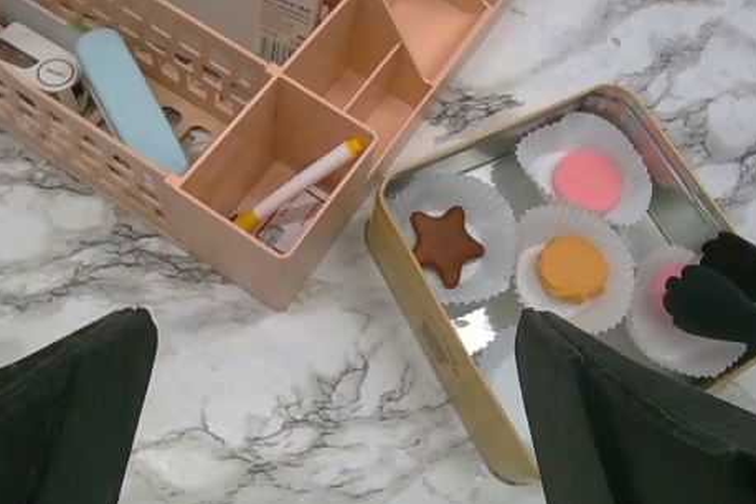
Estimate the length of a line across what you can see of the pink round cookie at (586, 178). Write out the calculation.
Real size ~ 4.3 cm
Opposite edges: (556, 168), (621, 190)
Apparent size = sqrt((621 - 556)**2 + (190 - 168)**2) = 69 px
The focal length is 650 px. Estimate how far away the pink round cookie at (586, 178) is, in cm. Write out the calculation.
Depth = focal length * real size / apparent size = 650 * 4.3 / 69 = 40.5 cm
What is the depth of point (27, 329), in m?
0.35
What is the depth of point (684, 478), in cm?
7.3
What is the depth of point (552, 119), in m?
0.41
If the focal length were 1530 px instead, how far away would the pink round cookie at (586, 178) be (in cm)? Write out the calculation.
Depth = focal length * real size / apparent size = 1530 * 4.3 / 69 = 95.3 cm
